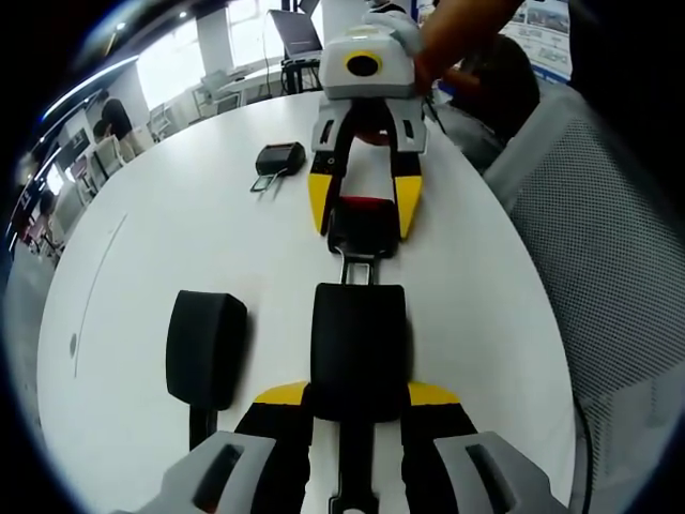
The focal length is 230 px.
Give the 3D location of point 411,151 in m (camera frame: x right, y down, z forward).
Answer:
(0.046, -0.098, 0.156)

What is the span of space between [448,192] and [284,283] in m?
0.182

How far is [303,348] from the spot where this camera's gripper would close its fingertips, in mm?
41

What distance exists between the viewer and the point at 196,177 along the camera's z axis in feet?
0.836

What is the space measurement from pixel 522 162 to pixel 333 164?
0.220 metres

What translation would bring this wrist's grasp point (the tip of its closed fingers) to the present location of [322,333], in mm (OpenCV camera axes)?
(-18, -30, -10)

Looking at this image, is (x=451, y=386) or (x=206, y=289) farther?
(x=206, y=289)

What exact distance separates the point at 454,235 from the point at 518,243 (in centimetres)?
7.2

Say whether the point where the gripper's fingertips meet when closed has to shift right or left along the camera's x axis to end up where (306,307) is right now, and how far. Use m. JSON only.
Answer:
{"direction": "left", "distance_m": 0.035}

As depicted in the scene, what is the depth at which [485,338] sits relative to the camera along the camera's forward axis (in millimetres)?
131

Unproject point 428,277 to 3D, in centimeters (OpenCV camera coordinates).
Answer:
(5.5, 0.2, 15.7)

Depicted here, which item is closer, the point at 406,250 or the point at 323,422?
the point at 323,422

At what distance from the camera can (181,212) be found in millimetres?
212

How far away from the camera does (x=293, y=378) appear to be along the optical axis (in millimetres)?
124

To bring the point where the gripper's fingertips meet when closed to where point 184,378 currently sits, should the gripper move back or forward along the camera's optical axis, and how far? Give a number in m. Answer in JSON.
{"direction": "back", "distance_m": 0.018}

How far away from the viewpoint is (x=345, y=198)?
16.8 cm

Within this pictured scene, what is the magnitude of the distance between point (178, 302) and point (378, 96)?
22.6 centimetres

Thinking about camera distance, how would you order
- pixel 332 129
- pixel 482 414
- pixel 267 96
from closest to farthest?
pixel 482 414 < pixel 332 129 < pixel 267 96

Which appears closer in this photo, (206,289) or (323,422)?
(323,422)

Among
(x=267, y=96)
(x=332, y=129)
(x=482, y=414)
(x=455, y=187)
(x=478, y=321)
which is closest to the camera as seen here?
(x=482, y=414)

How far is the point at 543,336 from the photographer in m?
0.127

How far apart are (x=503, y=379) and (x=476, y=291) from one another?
0.223ft

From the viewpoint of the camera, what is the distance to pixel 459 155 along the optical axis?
0.253m

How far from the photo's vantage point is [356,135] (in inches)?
8.16

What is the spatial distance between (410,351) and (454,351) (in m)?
0.030

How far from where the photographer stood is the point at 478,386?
11.6 cm

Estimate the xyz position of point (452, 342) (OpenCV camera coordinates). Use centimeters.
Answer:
(6.4, 4.4, 13.2)
